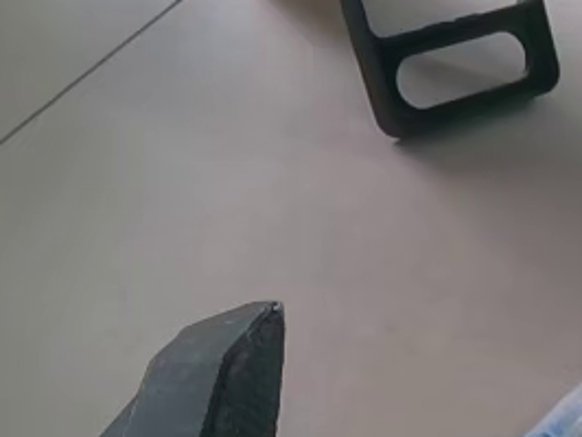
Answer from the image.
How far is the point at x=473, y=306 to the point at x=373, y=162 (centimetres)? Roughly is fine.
7 centimetres or so.

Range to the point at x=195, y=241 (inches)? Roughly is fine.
Around 11 inches.

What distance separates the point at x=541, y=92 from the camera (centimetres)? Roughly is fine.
Close to 32 centimetres.

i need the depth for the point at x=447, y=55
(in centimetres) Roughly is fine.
34 centimetres or so.

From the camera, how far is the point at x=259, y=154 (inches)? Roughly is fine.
Its depth is about 12 inches.

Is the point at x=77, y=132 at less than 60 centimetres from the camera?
Yes.

